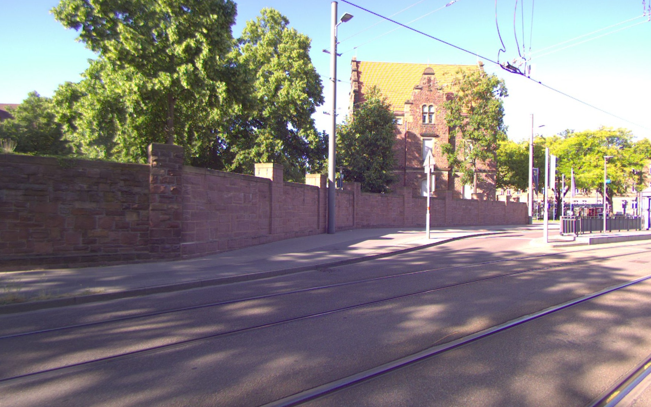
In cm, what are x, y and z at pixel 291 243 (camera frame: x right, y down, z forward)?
(-116, 129, 1235)

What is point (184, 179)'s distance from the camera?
9.34 meters

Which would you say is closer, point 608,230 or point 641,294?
point 641,294

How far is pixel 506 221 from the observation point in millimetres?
33497

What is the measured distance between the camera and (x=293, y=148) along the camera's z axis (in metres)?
35.1

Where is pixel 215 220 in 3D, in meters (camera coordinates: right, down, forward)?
(-3.13, 0.47, 10.41)

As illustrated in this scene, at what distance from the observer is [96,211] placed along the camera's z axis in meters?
8.36

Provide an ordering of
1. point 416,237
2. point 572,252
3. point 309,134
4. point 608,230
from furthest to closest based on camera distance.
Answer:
1. point 309,134
2. point 608,230
3. point 416,237
4. point 572,252

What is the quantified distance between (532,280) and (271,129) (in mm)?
27119

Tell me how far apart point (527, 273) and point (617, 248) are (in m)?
8.31

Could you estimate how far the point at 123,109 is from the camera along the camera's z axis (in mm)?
15163

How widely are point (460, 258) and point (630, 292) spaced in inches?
174

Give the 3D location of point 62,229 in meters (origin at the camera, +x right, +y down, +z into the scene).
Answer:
(-5.71, 0.54, 8.00)

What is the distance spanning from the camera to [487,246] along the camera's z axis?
13.8m

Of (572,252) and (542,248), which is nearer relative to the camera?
(572,252)

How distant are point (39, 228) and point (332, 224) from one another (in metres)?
12.2

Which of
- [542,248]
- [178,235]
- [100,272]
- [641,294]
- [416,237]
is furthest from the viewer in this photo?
[416,237]

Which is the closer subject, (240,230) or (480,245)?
(240,230)

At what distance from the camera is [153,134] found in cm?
1964

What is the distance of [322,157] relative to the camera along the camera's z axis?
1370 inches

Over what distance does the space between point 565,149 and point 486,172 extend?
18.2m

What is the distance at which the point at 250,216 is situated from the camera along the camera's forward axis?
1199 cm

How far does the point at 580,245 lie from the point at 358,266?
37.5ft
